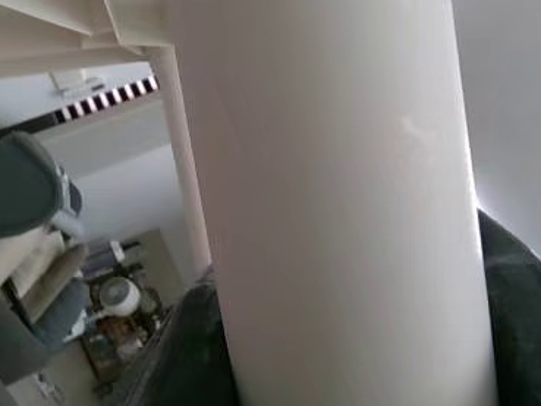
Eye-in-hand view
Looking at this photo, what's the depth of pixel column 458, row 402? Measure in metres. 0.060 metres.
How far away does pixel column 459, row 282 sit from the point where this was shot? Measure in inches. 2.4 inches.
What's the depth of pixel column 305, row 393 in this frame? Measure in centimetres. 6.0 centimetres.
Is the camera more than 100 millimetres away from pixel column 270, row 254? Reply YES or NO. NO.
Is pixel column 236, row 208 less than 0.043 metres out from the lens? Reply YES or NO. NO.
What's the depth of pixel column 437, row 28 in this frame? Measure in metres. 0.060 metres.
